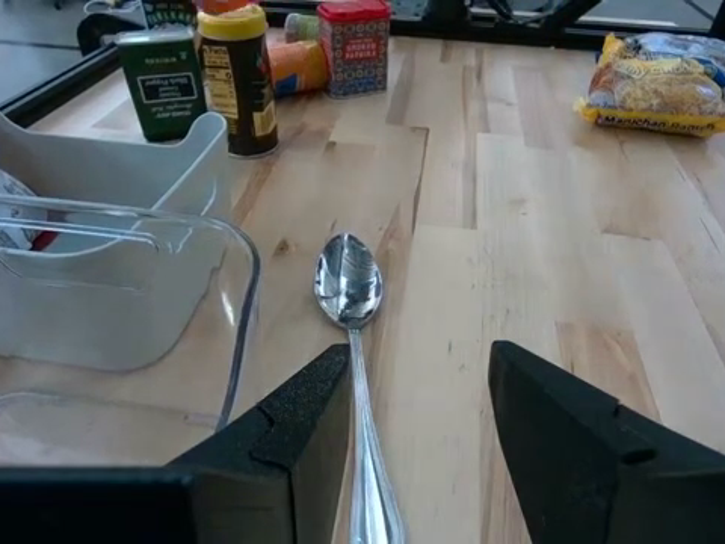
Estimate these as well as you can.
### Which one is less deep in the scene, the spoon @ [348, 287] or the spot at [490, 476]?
the spot at [490, 476]

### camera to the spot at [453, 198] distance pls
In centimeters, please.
36.8 centimeters

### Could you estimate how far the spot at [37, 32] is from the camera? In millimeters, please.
3149 millimeters

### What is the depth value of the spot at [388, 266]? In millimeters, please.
309 millimeters

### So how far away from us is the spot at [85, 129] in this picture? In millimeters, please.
447 millimeters

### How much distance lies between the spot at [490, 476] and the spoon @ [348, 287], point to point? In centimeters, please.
12.0 centimeters

